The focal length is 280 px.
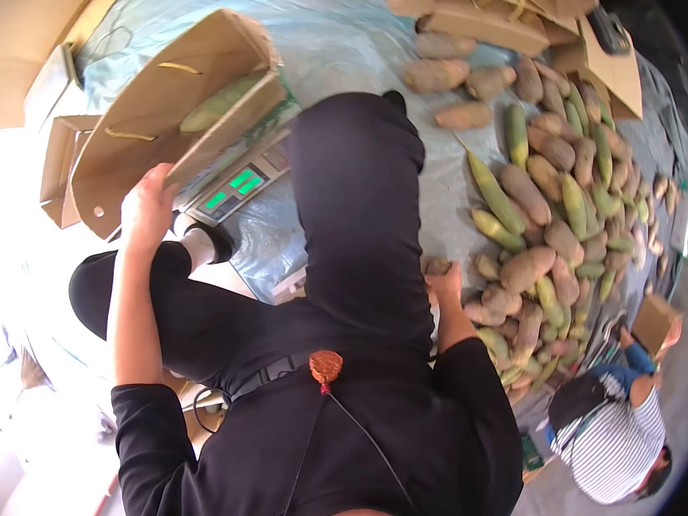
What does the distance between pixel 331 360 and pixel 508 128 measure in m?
0.677

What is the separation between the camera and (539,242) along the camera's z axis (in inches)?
23.38

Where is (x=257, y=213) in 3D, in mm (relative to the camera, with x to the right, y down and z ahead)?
(-214, -110, 659)

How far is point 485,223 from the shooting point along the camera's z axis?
618 mm

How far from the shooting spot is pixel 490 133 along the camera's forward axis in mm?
590

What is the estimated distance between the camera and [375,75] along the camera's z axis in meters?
0.543

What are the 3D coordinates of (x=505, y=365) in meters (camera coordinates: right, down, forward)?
(0.536, 0.344, 0.740)

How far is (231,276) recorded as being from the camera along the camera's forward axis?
29.82 inches

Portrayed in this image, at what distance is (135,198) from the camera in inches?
10.15

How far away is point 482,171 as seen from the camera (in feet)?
1.942

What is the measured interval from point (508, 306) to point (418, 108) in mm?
560

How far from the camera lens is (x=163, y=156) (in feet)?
1.617

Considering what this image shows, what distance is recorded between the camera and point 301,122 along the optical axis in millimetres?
219

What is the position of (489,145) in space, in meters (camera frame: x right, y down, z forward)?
(0.388, -0.287, 0.606)

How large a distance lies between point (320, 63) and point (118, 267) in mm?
598

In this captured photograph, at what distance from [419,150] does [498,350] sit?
2.395 ft

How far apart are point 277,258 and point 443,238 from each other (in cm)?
43.5

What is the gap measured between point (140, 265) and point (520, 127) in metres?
0.813
